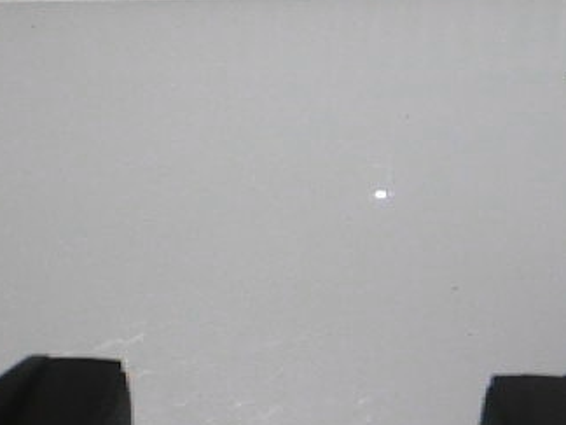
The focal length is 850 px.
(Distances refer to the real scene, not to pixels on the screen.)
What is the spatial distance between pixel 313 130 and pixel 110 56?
8.69 inches

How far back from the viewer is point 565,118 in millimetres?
672

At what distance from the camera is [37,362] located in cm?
11.0

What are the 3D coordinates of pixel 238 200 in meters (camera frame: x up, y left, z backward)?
(0.009, 0.031, -0.603)

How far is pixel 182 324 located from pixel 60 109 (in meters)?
0.281

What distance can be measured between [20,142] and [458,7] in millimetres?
434

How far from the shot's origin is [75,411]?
10.0 centimetres

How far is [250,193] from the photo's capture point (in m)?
0.608

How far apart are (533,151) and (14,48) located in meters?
0.471

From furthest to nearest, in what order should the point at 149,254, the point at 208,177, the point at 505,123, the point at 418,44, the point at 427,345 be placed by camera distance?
1. the point at 418,44
2. the point at 505,123
3. the point at 208,177
4. the point at 149,254
5. the point at 427,345

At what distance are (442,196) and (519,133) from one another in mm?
104

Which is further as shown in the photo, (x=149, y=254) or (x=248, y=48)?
(x=248, y=48)

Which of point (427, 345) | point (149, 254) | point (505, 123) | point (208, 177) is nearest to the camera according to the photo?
point (427, 345)

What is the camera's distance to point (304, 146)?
65.4 centimetres

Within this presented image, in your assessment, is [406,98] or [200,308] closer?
[200,308]

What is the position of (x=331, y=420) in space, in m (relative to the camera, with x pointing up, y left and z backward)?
(-0.109, -0.025, -0.447)

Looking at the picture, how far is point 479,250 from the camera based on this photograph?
21.61 inches

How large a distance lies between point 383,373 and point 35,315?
0.210 metres

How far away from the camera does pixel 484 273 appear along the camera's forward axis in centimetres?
53.2

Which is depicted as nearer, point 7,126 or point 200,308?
point 200,308

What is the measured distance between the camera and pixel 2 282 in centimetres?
54.4

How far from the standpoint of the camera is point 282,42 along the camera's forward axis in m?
0.790

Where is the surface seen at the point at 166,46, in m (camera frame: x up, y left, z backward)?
(0.151, 0.106, -0.790)
